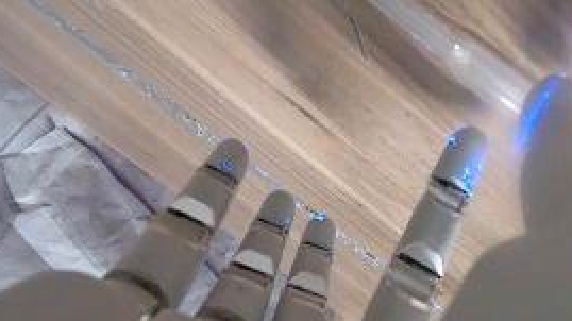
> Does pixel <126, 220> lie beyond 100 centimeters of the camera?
No.
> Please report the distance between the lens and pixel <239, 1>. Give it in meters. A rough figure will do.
0.21 meters.
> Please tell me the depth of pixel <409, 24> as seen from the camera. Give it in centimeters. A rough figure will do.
16 centimeters.
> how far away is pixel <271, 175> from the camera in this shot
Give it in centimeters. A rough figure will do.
35 centimeters.
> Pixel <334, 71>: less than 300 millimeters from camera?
Yes.
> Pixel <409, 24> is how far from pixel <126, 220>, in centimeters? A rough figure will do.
49 centimeters.
